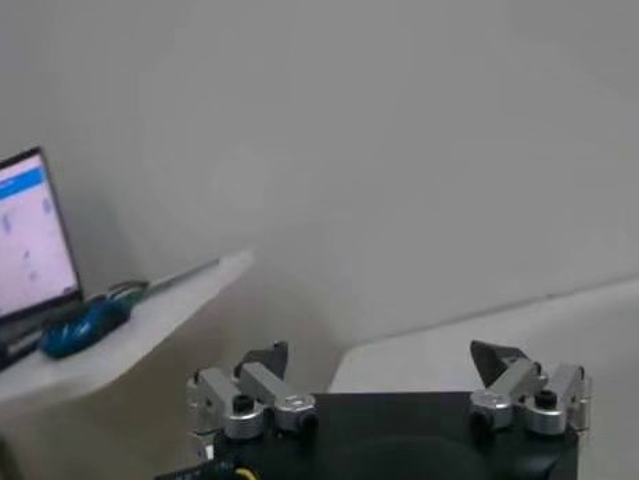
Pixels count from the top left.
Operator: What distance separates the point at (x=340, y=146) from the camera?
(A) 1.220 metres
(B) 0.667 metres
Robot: (B) 0.667 metres
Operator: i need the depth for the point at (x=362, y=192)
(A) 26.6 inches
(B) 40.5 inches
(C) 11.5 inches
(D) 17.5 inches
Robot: (A) 26.6 inches
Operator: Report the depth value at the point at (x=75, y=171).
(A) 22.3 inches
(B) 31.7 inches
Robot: (B) 31.7 inches
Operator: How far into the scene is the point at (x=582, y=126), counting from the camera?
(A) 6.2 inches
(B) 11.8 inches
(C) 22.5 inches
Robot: (C) 22.5 inches
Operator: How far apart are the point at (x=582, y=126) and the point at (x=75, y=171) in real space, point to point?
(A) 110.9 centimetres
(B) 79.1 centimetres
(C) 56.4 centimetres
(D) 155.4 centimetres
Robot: (B) 79.1 centimetres
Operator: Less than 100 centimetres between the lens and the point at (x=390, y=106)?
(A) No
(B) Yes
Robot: (B) Yes
